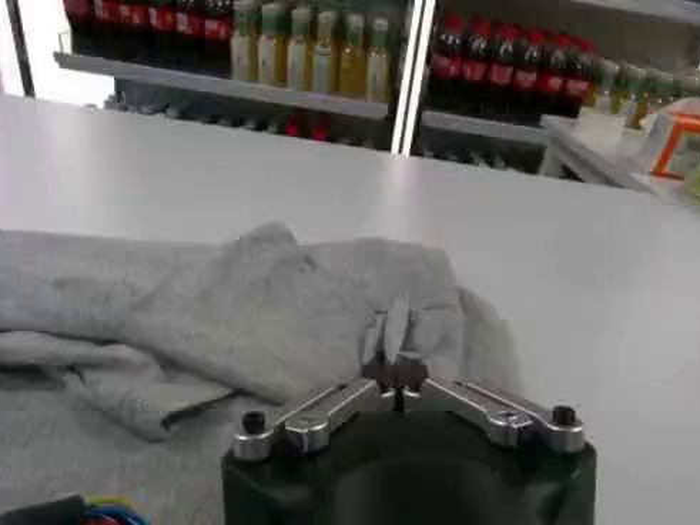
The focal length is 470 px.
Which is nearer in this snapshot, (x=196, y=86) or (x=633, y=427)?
(x=633, y=427)

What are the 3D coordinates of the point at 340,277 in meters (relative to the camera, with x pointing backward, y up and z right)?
(-0.283, -0.009, -0.006)

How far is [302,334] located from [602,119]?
0.999 m

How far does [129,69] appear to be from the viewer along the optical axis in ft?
4.185

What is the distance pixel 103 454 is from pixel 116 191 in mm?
262

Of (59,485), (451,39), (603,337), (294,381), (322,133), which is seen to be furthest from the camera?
(322,133)

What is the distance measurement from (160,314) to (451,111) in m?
1.168

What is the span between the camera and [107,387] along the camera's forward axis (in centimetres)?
19.6

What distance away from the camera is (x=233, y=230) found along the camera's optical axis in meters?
0.348

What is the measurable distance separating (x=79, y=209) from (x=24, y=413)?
0.651 feet

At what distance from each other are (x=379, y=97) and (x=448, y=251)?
1014 millimetres

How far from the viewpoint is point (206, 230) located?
0.343 m

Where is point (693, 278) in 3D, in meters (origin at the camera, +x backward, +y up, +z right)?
(-0.377, -0.014, 0.291)

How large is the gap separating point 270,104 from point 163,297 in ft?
4.465

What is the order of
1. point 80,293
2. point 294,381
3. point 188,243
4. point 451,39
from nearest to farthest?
point 294,381 < point 80,293 < point 188,243 < point 451,39

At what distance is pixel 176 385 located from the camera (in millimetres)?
204

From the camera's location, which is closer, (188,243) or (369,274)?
(369,274)

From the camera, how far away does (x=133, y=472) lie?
169 millimetres

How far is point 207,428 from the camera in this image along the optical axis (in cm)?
19.1

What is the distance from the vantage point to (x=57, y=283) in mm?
249

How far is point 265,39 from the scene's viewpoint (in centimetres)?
124.8

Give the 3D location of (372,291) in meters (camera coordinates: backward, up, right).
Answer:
(-0.273, -0.017, 0.014)

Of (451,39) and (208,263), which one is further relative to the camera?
(451,39)
